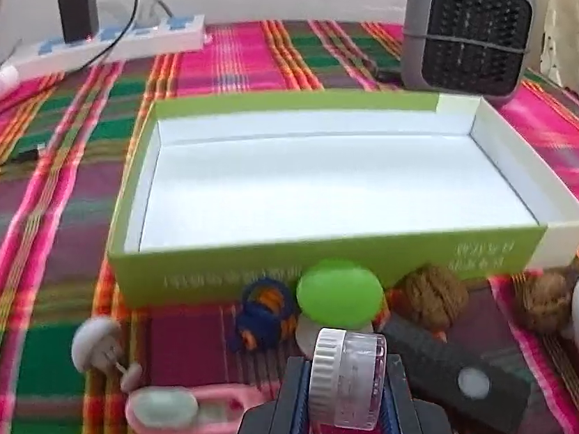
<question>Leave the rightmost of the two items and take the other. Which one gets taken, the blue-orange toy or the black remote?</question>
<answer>The blue-orange toy</answer>
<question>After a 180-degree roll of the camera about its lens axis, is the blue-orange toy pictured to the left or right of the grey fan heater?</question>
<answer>Right</answer>
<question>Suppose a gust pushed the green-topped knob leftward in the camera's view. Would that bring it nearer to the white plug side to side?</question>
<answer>Yes</answer>
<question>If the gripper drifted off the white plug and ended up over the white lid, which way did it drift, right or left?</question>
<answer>Right</answer>
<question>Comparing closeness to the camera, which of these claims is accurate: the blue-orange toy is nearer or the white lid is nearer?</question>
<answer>The white lid is nearer</answer>
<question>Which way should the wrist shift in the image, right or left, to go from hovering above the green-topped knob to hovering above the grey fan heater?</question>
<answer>Right</answer>
